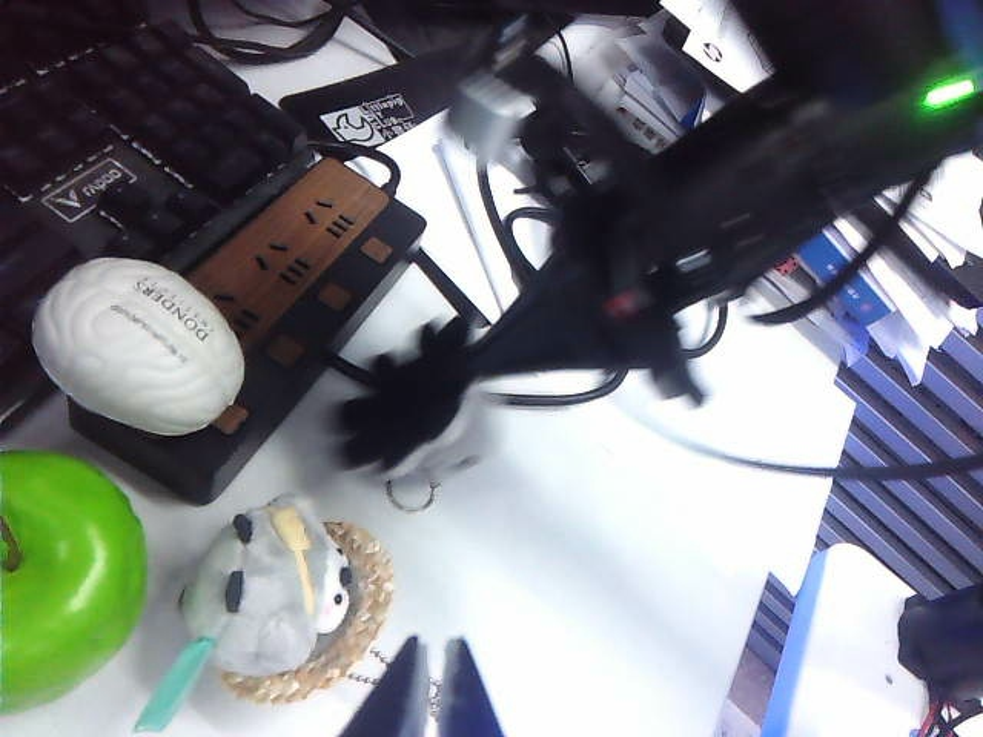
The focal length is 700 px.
### State the distance between the gripper fingertips and the power strip at <295, 283>.
a) 27.9 cm
b) 44.3 cm
a

